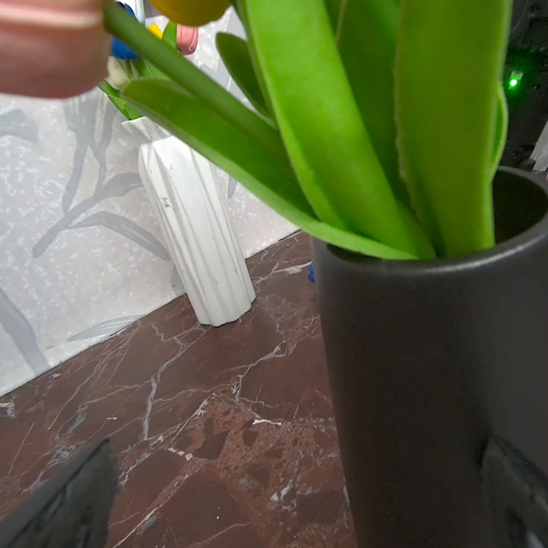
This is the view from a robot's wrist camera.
- side offset the white ribbed vase at pixel (194,240): left: 11.5 centimeters
- depth at the white ribbed vase at pixel (194,240): 41.5 centimeters
- the black vase at pixel (447,377) offset left or right: right: 3.6 centimeters
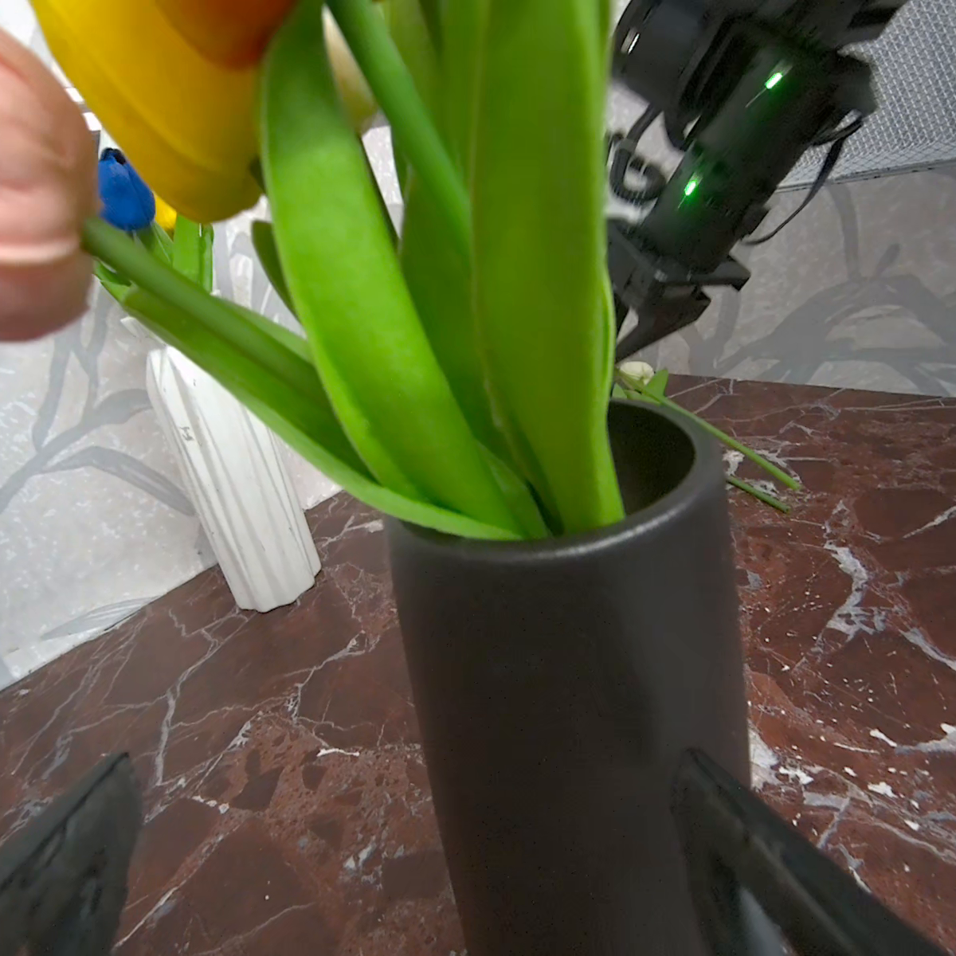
- side offset the black vase at pixel (572,664): right: 2.9 centimeters
- depth at the black vase at pixel (572,664): 9.2 centimeters
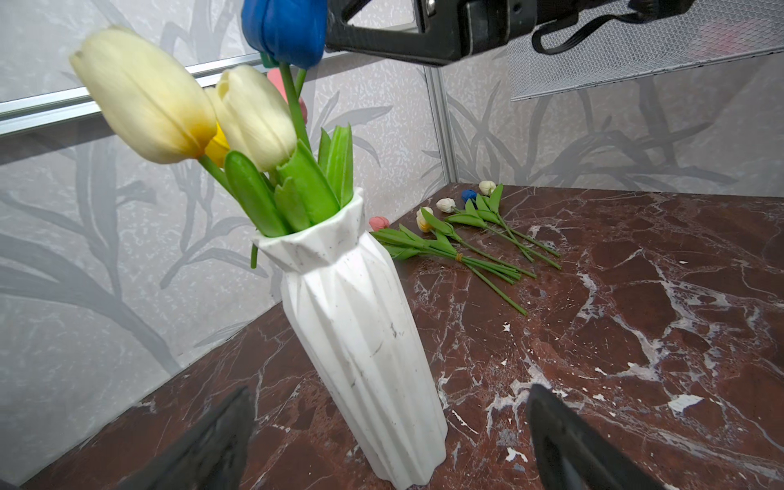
- side offset the white ribbed vase at pixel (360,339): left: 1.7 centimeters
- depth at the white ribbed vase at pixel (360,339): 17.3 centimeters
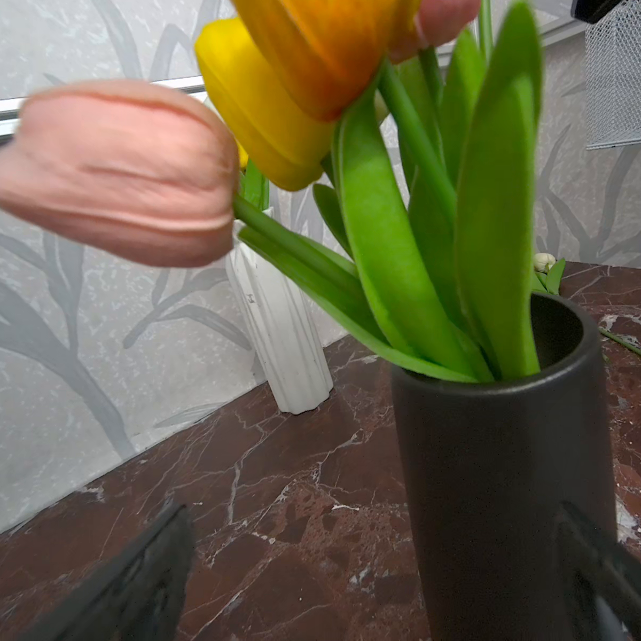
- side offset the white ribbed ceramic vase at pixel (279,333): left: 10.8 centimeters
- depth at the white ribbed ceramic vase at pixel (279,333): 43.3 centimeters
